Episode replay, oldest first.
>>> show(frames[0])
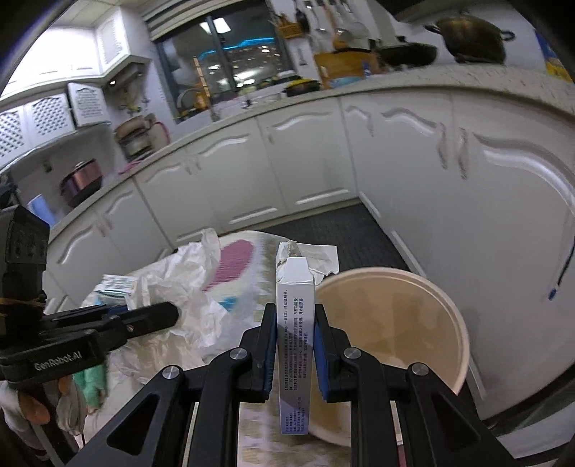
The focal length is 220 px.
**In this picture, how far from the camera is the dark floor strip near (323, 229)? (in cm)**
Estimated at 127.4 centimetres.

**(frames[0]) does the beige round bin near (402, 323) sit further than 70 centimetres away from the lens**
no

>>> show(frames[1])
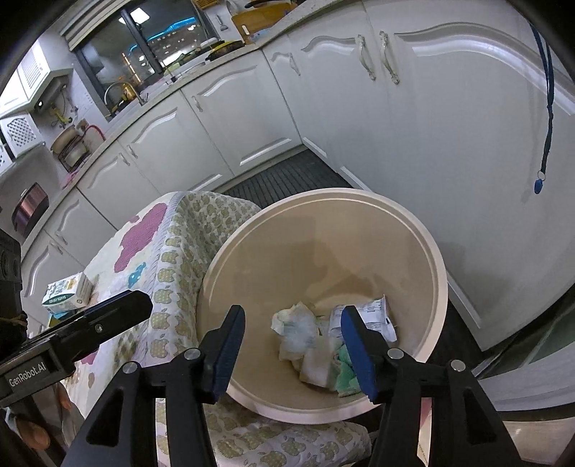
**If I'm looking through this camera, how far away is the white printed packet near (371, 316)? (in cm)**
Estimated at 34.7 centimetres.

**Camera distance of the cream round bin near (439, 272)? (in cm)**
Approximately 16.2 centimetres.

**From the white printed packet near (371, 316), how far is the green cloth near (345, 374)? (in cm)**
It's about 11.0 centimetres.

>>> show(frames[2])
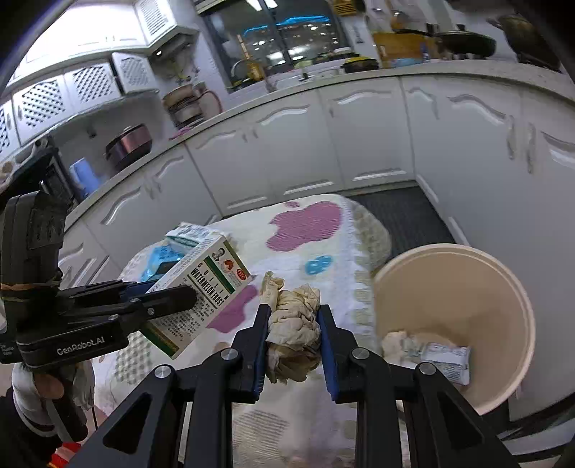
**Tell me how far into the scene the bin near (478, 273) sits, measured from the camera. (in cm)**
Close to 26.4 centimetres.

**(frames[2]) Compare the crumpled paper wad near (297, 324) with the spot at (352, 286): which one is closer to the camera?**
The crumpled paper wad near (297, 324) sits closer.

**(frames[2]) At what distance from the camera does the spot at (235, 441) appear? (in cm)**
Looks like 14.1 centimetres.

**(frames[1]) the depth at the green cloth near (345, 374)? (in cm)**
Maybe 28.9 centimetres.

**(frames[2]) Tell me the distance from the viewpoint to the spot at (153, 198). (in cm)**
I'd say 99.9 centimetres.

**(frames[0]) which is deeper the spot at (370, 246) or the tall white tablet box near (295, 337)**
The spot at (370, 246) lies farther out.

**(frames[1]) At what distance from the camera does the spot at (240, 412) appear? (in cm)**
About 16.4 centimetres.

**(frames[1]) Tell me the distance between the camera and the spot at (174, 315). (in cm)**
17.1 centimetres, roughly.

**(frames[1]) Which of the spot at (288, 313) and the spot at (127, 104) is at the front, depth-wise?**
The spot at (288, 313), I think.

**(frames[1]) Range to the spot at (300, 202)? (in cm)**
Around 29.3 centimetres.

